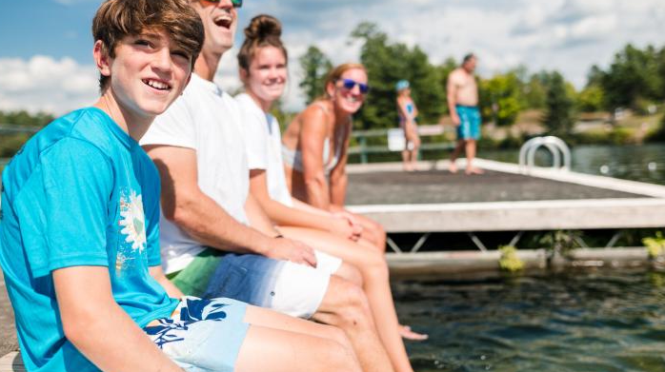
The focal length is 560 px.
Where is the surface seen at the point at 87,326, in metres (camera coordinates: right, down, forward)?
(-0.58, 0.33, 1.31)

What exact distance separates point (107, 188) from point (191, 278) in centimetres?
99

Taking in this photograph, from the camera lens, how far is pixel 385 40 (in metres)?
65.8

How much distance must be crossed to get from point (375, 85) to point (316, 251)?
62425 millimetres

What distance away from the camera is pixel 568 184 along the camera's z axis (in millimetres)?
8173

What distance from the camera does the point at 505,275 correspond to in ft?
19.8

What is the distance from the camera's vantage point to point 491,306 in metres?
5.02

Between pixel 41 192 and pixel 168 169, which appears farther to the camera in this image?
pixel 168 169

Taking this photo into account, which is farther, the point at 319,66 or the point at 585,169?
the point at 319,66

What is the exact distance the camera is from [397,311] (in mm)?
5030

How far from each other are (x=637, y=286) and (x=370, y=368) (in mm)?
4204

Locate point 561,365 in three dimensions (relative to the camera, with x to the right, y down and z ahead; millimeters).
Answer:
(1523, 1196, 3701)

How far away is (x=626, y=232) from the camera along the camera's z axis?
20.7ft

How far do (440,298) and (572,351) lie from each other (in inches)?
61.4

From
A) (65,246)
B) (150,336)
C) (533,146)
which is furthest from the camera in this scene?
(533,146)

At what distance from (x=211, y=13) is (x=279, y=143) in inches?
41.4

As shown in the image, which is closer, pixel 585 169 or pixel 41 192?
pixel 41 192

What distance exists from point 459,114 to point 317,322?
9051 millimetres

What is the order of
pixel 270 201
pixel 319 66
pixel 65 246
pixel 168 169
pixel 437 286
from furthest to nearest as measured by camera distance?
pixel 319 66, pixel 437 286, pixel 270 201, pixel 168 169, pixel 65 246

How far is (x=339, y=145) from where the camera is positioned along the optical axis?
4.74 m

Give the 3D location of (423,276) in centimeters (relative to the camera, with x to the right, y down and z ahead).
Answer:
(102, 101, 621)

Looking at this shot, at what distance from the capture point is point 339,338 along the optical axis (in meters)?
1.87

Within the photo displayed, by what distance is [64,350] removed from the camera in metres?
1.42
